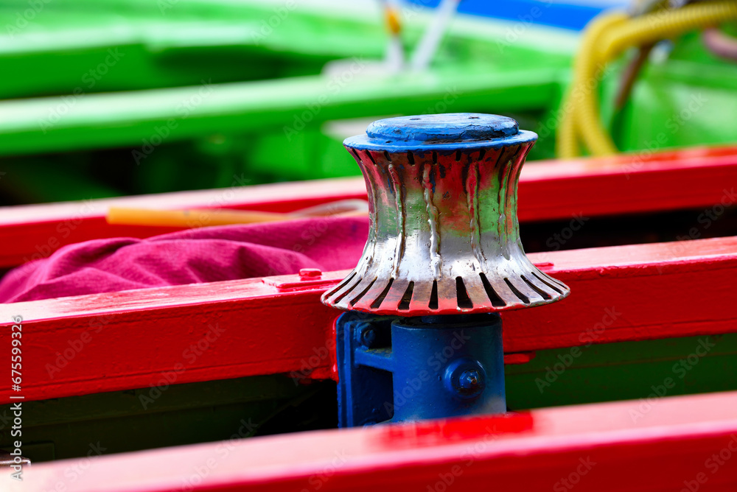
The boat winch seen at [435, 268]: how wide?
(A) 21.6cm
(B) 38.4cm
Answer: A
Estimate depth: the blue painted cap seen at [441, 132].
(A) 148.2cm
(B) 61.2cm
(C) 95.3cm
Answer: A
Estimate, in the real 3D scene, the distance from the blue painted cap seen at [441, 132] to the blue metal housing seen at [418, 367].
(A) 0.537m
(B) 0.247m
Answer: B
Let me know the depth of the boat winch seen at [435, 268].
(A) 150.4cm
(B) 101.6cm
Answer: A
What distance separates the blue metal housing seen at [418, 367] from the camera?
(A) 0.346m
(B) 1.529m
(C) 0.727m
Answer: B
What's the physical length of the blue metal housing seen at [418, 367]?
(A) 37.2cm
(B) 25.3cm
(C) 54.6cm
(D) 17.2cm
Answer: D
